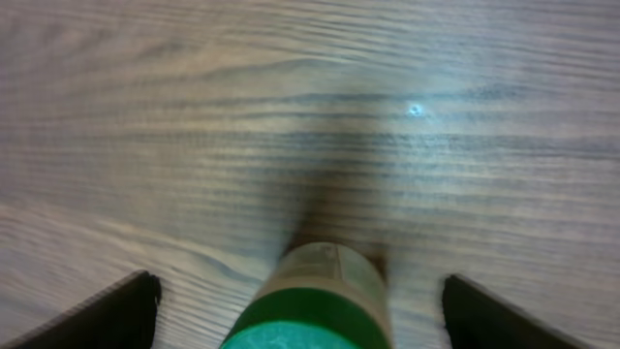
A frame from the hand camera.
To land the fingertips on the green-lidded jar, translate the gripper 0.3 centimetres to the right, 1.1 centimetres down and 0.3 centimetres forward.
